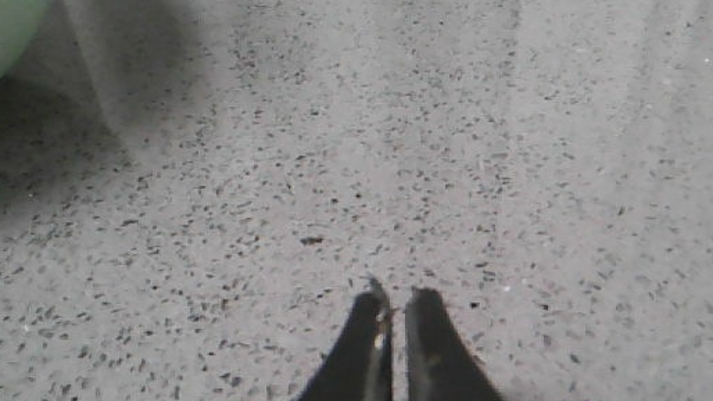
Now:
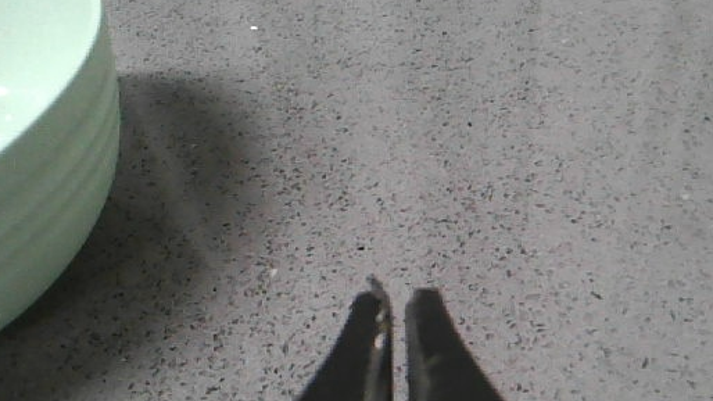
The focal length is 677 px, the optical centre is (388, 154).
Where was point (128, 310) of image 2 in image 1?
[45, 154]
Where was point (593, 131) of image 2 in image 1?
[570, 31]
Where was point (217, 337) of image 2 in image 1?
[142, 180]
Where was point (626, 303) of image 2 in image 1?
[602, 162]
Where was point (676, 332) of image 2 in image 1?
[656, 187]
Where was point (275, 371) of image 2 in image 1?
[204, 209]
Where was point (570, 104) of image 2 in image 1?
[548, 11]
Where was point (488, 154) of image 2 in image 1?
[460, 46]
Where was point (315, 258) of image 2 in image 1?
[263, 120]
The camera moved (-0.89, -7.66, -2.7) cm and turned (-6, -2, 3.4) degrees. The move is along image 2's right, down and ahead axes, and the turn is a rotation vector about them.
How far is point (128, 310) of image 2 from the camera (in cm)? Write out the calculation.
Same point in image 1: (45, 154)
Lens distortion: small
Without the rotation = (45, 154) rotated by (6, 2, -3.4) degrees = (71, 103)
Shift in y = 103 - 310 = -207 px
Pixels from centre = 103 - 154 = -51 px
Depth = (focal length * move down - pixels from centre * move ahead) / shift = (677 * (-7.66) - (-51) * (-2.7)) / (-207) = (-5185.82 - 137.7) / (-207) = -5323.52 / (-207) = 25.7 cm
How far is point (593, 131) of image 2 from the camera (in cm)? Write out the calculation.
Same point in image 1: (570, 31)
Lens distortion: small
Without the rotation = (570, 31) rotated by (6, 2, -3.4) degrees = (591, -57)
Shift in y = -57 - 131 = -188 px
Pixels from centre = -57 - 154 = -211 px
Depth = (focal length * move down - pixels from centre * move ahead) / shift = (677 * (-7.66) - (-211) * (-2.7)) / (-188) = (-5185.82 - 569.7) / (-188) = -5755.52 / (-188) = 30.6 cm
